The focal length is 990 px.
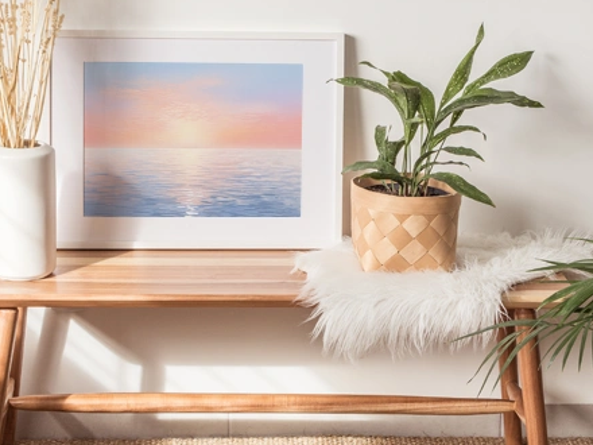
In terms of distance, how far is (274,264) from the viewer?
226 cm

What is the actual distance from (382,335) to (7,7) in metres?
1.06

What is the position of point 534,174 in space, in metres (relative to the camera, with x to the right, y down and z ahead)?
(0.58, -0.12, 2.42)

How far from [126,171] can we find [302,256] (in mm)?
468

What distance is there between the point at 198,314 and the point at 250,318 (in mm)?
129

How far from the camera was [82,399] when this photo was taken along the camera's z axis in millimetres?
2236

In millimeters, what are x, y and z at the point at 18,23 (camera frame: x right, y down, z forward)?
(-632, -451, 2257)

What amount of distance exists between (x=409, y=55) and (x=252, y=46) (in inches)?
14.5

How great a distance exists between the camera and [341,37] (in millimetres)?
2296

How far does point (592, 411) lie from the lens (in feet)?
8.56

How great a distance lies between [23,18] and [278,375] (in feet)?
3.51

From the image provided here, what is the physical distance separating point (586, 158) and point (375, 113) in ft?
1.76

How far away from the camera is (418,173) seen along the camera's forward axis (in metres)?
2.15

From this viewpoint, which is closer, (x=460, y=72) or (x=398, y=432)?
(x=460, y=72)

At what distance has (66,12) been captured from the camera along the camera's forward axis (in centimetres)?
228

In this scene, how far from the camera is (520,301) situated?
2.07 meters

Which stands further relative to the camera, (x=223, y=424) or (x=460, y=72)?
(x=223, y=424)

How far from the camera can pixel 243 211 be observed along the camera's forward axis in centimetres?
237

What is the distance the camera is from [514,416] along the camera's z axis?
2.48 metres

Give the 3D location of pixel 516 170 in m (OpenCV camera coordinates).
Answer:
(0.54, -0.13, 2.42)
